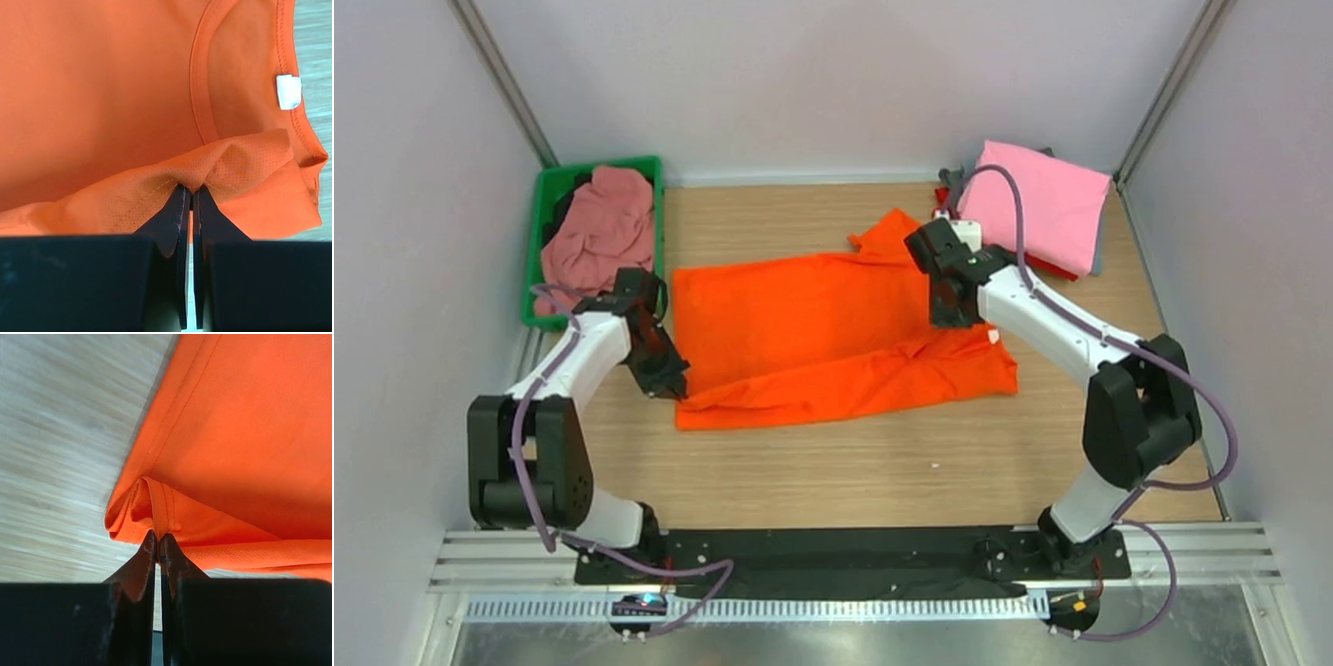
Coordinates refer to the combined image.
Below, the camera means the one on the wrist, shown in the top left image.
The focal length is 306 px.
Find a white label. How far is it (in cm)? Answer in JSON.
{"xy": [288, 90], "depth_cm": 23.4}
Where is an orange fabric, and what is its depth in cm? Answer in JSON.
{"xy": [204, 172], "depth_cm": 14.9}
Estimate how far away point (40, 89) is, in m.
0.219
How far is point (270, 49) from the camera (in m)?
0.231
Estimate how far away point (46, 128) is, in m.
0.228
